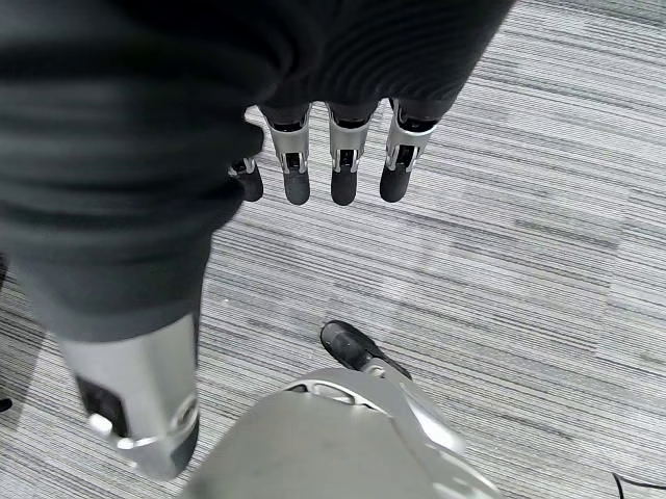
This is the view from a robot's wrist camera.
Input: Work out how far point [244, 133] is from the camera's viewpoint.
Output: 65 millimetres.
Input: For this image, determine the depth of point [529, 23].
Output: 598 millimetres.
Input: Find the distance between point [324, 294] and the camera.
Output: 590 millimetres.
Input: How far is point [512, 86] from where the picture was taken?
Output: 588 millimetres.
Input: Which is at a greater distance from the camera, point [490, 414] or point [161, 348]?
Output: Point [490, 414].
